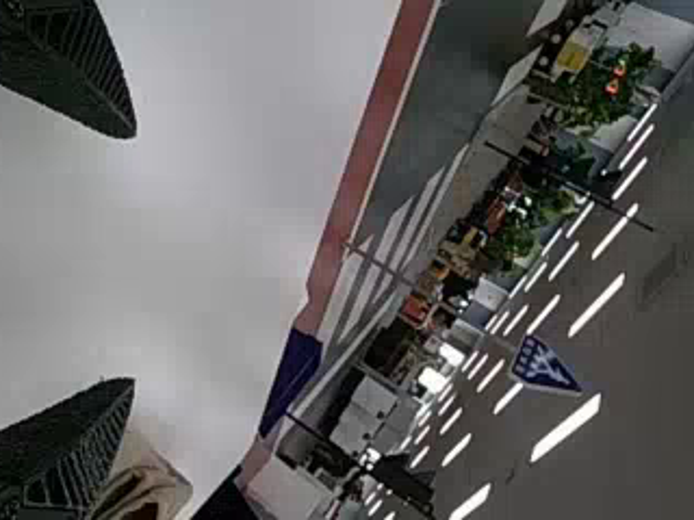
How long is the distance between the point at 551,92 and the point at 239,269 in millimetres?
8563

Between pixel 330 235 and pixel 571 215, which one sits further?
pixel 571 215

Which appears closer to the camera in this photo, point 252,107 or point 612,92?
point 252,107

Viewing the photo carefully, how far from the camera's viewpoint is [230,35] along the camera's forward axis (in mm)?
268

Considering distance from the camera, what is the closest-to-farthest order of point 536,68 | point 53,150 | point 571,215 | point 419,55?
point 53,150 → point 419,55 → point 536,68 → point 571,215

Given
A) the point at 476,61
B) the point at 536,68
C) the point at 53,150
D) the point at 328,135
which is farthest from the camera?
the point at 536,68

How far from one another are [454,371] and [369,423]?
201.0 centimetres

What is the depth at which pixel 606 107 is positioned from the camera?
8030 mm

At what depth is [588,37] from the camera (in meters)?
7.410

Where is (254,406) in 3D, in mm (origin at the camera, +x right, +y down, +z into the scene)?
(-156, 247, 785)

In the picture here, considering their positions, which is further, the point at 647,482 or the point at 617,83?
the point at 617,83

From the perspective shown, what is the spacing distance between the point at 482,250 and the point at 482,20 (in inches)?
240.54

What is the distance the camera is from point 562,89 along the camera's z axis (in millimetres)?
7830

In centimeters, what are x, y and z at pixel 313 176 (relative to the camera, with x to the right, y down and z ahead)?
(-3.5, -8.6, 48.0)

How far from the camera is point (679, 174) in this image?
22.752 feet

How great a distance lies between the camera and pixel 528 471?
531.4 cm

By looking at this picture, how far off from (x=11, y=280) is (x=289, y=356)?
221.5cm

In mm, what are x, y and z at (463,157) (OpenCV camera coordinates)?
(1588, -1424, 6558)

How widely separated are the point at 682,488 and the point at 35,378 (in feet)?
12.423

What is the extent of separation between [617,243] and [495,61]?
4.260m

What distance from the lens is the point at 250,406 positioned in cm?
76.1

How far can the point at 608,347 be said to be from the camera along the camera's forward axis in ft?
18.040

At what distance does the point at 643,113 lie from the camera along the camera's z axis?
10260 millimetres
